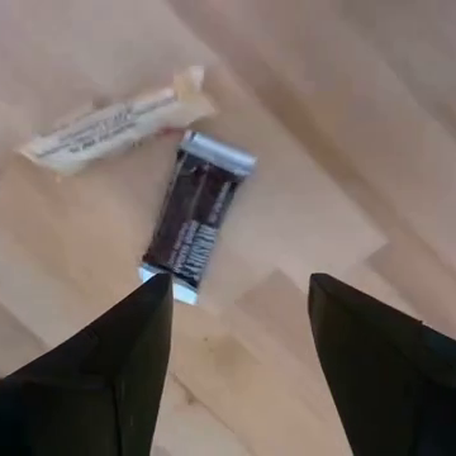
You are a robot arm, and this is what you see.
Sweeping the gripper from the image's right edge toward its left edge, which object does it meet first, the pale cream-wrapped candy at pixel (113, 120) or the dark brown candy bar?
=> The dark brown candy bar.
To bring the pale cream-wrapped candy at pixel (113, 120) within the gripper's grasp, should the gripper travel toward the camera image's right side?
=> No.
